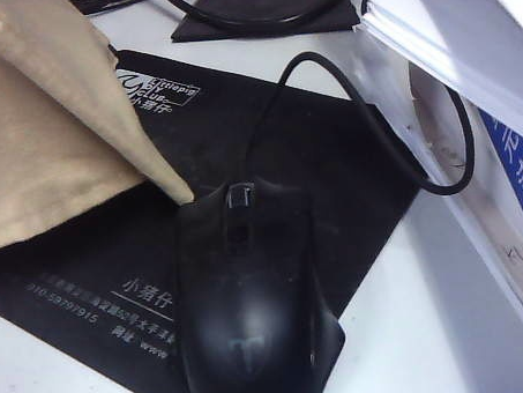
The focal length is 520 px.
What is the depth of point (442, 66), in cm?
17.6
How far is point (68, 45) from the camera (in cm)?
22.5
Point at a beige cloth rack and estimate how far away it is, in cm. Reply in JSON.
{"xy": [6, 123], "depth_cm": 19.6}
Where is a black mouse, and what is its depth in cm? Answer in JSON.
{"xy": [247, 306], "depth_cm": 18.5}
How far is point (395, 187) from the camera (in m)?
0.263
